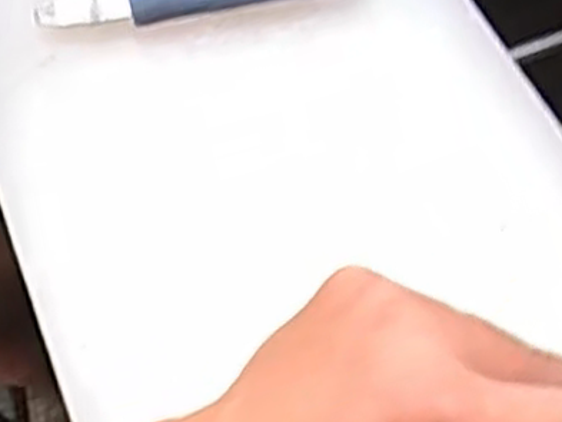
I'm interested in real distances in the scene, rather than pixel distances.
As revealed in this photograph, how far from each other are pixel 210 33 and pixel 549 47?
0.188m

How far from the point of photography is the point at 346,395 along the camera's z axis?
0.906ft

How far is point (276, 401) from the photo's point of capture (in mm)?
297

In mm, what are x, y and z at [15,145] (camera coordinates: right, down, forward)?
(-134, -33, 524)

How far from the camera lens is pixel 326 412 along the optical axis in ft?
0.911

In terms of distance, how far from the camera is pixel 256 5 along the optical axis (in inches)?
19.53

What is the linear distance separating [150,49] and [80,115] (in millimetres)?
51

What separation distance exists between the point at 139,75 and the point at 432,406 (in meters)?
0.296

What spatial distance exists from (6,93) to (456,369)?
1.029 feet

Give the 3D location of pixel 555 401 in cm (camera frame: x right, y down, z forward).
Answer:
(7.2, 5.0, 26.3)

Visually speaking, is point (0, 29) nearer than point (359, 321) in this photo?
No

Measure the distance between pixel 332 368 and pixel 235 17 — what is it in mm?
256

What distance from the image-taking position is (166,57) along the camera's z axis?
50.7 centimetres

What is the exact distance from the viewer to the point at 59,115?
1.700 feet

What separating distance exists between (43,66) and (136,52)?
4.5 centimetres

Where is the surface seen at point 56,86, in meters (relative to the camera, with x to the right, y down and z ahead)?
(-0.110, -0.061, 0.507)

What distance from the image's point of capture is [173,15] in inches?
19.43

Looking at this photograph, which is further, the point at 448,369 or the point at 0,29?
the point at 0,29

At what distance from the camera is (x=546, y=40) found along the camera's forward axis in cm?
54.8

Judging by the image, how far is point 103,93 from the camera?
51.4 centimetres
